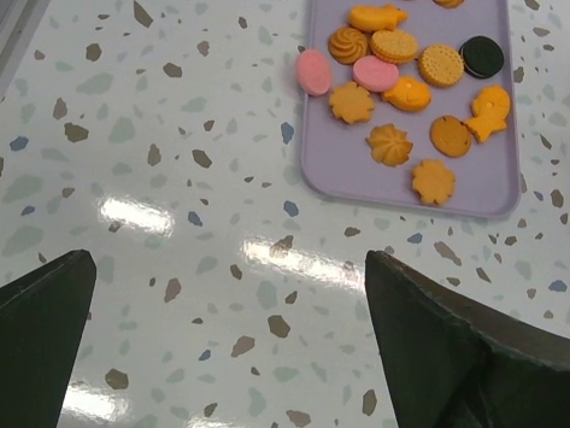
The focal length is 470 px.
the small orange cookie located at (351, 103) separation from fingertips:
33.0 cm
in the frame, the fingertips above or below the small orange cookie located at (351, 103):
below
